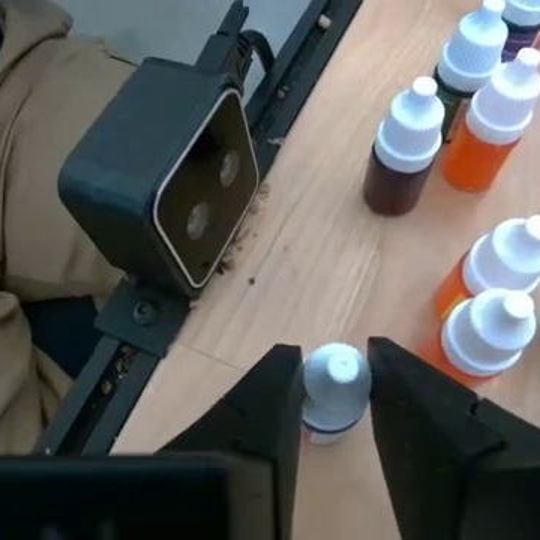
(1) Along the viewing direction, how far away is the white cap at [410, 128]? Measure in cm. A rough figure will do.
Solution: Approximately 13 cm.
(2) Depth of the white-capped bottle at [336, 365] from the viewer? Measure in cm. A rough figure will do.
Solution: Close to 10 cm.
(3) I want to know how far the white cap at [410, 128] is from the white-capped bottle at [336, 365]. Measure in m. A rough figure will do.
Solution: Close to 0.07 m.
